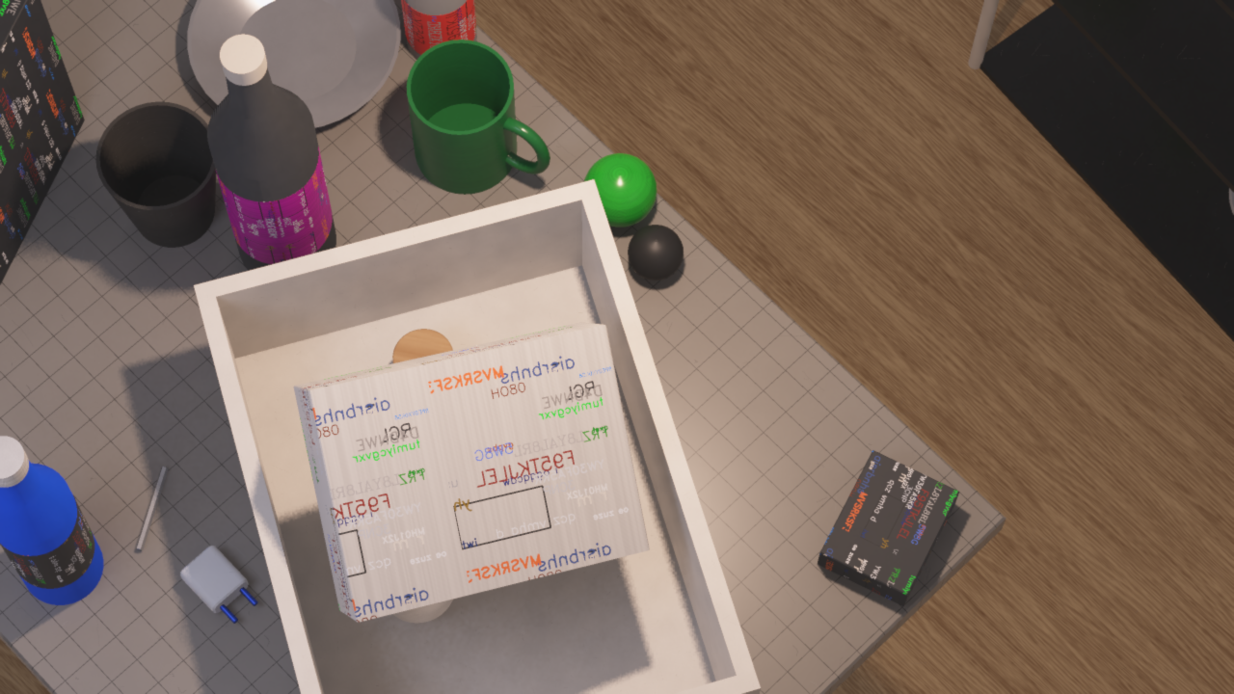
What is the true 3D distance from the ball at (624, 188) to the cup at (160, 172), in centimeters? Return JSON.
Answer: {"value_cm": 36}
Give the depth of the point at (722, 617) relative to the camera. Answer in centimeters. Return JSON.
Answer: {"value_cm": 191}
Find the distance between the cup at (160, 172) and the camera. Answer in centimeters. Return JSON.
Answer: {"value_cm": 216}
Tell me the distance between the camera and the ball at (624, 188). Answer in centimeters. Return JSON.
Answer: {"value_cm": 211}
